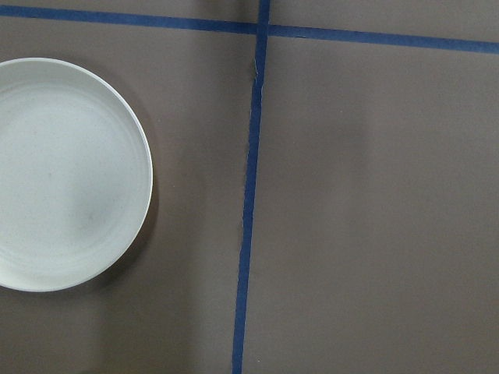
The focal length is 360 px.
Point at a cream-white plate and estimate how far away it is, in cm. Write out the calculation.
Position in the image: (65, 175)
Opposite edges: (76, 65), (76, 285)
Apparent span = 285 - 65 = 220 px
Physical span: about 19.5 cm
Depth = focal length * physical span / apparent span = 360 * 19.5 / 220 = 31.9 cm
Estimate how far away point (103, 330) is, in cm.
34.6
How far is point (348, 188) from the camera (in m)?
0.338
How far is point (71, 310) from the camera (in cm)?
34.7
